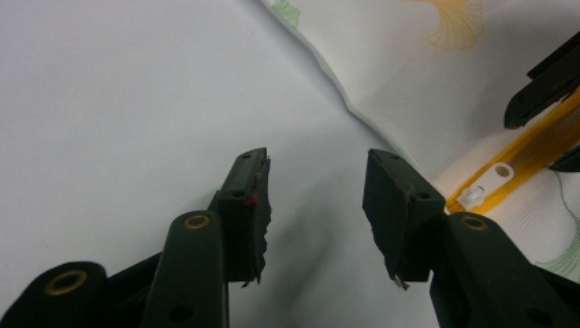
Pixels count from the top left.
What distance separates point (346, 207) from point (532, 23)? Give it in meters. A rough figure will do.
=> Around 0.17m.
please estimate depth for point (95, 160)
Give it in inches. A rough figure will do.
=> Around 6in.
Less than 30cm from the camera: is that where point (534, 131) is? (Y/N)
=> Y.
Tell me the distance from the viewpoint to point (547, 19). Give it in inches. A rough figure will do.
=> Around 7in.
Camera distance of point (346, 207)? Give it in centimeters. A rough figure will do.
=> Around 14cm.
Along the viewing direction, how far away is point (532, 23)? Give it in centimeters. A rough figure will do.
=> Around 18cm.
